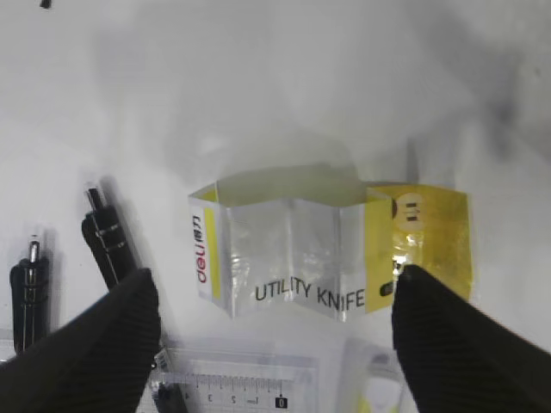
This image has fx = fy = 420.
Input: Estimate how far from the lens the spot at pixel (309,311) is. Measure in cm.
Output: 17.7 centimeters
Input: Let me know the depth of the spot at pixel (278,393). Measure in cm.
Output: 17.4 centimeters
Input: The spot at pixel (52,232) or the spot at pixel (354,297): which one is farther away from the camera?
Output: the spot at pixel (52,232)
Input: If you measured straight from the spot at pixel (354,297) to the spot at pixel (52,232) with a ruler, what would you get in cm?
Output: 13.0 centimeters
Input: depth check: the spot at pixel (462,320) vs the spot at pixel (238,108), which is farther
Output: the spot at pixel (238,108)
